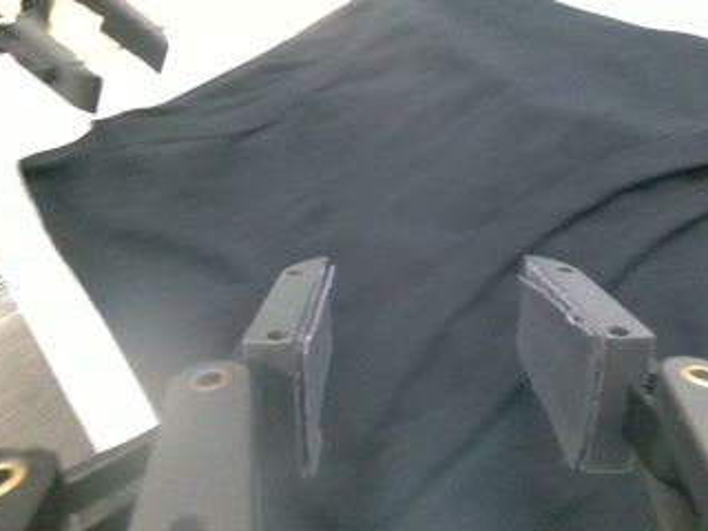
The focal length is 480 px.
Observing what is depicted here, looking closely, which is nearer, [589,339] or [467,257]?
[589,339]

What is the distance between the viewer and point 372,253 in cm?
21.0

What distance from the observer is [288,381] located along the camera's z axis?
0.238ft

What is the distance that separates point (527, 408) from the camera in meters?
0.157

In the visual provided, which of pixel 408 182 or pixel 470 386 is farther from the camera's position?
pixel 408 182

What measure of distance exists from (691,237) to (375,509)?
164mm

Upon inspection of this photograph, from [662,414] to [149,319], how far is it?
0.632ft

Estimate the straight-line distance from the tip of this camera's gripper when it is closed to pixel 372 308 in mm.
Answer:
82

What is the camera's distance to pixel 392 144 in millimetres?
255

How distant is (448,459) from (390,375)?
0.035m

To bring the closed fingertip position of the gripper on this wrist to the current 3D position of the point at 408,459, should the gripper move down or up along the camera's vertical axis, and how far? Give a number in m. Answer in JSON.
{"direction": "down", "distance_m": 0.054}

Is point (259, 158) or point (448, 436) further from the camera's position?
point (259, 158)

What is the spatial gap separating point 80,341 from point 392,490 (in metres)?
0.143

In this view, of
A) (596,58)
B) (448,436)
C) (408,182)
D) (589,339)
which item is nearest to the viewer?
(589,339)

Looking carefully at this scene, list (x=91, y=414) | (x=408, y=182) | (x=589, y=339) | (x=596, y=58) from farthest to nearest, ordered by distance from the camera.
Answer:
(x=596, y=58), (x=408, y=182), (x=91, y=414), (x=589, y=339)

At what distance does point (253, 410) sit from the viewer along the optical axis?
0.065 m

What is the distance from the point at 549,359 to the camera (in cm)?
8.6

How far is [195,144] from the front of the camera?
28.3 centimetres

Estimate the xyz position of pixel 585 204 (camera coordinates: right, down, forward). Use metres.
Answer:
(0.103, -0.027, 0.208)

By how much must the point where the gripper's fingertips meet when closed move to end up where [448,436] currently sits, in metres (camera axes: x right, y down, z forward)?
(0.016, 0.048, 0.045)

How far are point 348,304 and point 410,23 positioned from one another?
0.240 meters

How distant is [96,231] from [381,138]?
0.154 meters

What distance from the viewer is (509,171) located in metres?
0.229

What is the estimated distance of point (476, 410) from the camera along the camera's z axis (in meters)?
0.160

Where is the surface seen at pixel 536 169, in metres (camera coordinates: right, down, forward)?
(0.088, -0.046, 0.227)

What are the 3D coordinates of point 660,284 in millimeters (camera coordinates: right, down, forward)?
(118, 7, 178)

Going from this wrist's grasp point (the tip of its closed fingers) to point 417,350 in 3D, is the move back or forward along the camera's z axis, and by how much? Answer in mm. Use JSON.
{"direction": "forward", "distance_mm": 66}
